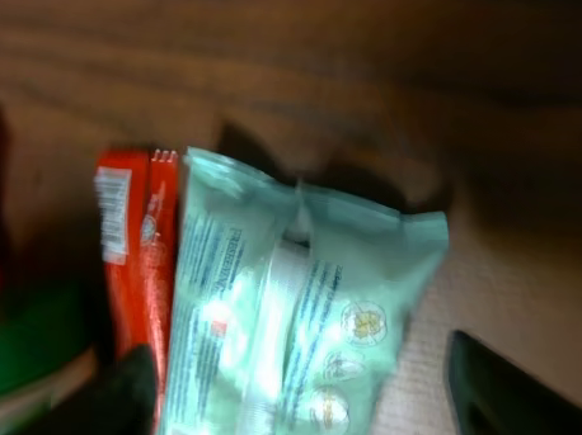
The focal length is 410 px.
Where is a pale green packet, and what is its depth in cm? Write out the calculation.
Position in the image: (285, 359)
Opposite edges: (174, 299), (403, 327)
Apparent size = √((403 − 174)² + (327 − 299)²) = 231 px
Real size ≈ 7.2 cm
Depth = focal length × real size ÷ apparent size = 410 × 7.2 ÷ 231 = 12.8 cm
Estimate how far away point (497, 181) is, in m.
0.117
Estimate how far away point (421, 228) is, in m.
0.118
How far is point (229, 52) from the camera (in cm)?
13.7
